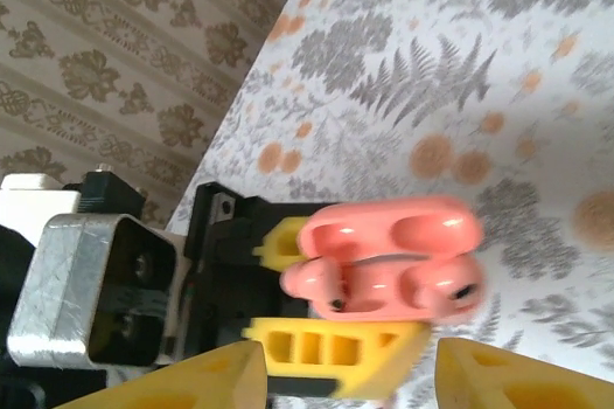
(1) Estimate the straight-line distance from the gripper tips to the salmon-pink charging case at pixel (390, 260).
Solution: About 67mm.
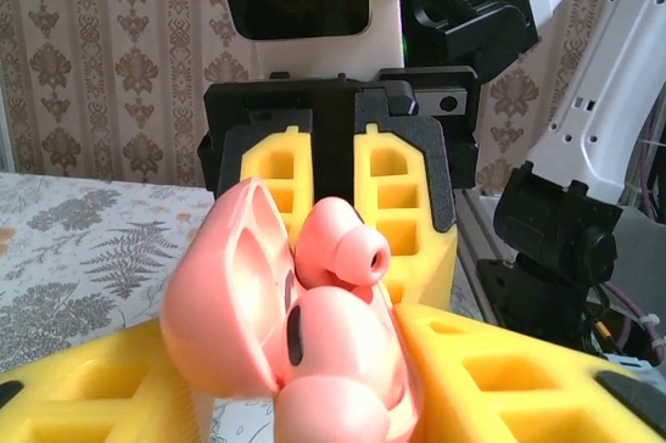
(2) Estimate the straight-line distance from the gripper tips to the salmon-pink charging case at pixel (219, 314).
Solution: About 36mm.
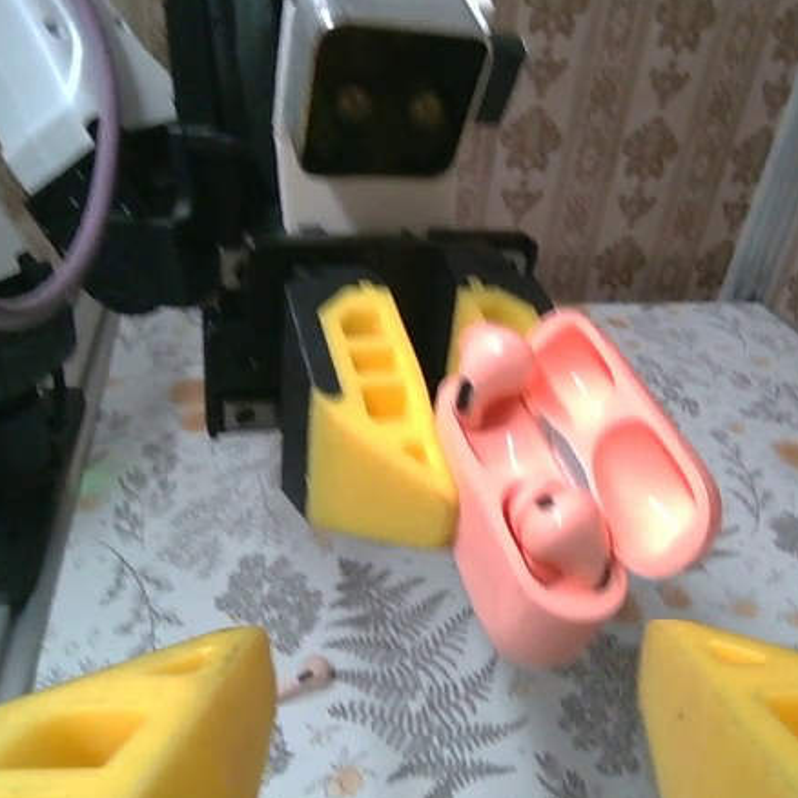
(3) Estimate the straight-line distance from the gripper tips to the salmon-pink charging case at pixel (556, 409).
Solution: About 67mm.
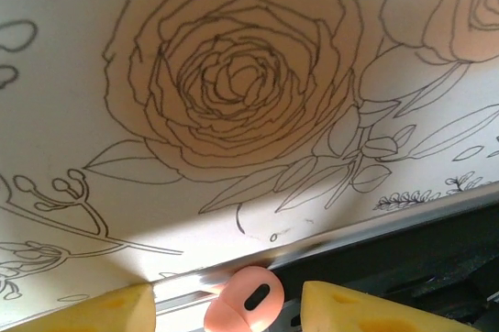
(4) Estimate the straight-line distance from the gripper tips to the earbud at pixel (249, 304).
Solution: About 7mm.
